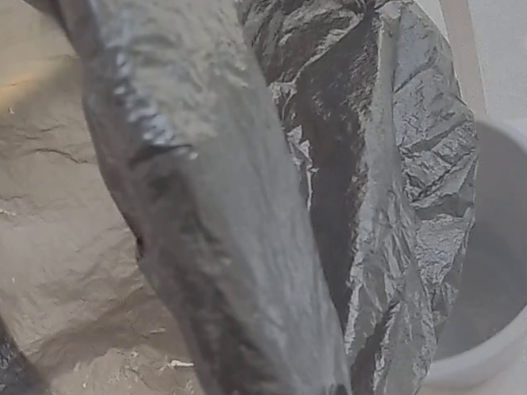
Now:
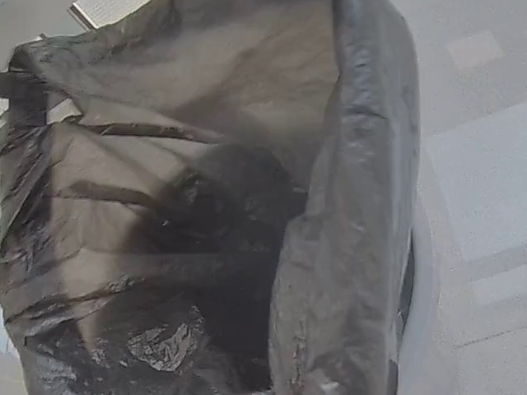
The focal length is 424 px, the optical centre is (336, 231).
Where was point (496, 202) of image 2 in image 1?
out of view
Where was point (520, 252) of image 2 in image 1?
out of view
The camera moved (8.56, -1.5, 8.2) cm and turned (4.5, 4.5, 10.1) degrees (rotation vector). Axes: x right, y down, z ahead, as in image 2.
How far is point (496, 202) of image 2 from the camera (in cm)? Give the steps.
Match in image 1: out of view, so can't triangulate
Depth ≈ 44.9 cm
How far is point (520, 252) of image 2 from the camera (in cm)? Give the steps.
Match in image 1: out of view, so can't triangulate
Depth ≈ 41.3 cm
